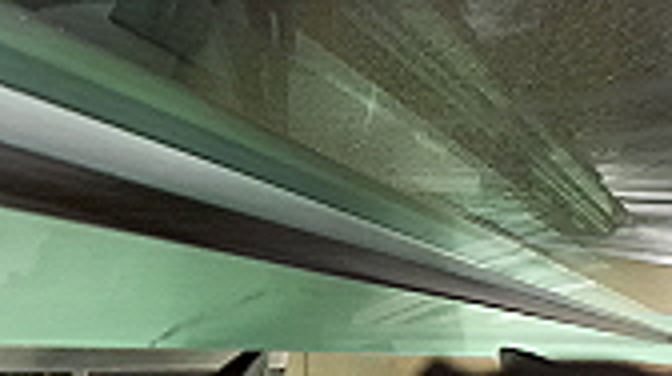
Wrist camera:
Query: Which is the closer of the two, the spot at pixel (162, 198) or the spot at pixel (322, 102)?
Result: The spot at pixel (162, 198).
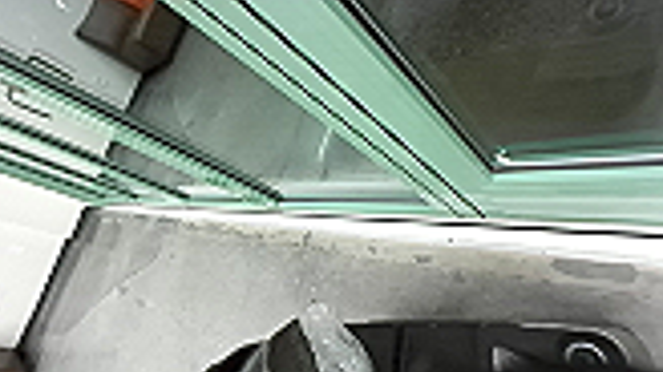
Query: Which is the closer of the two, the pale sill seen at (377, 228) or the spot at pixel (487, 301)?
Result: The spot at pixel (487, 301).
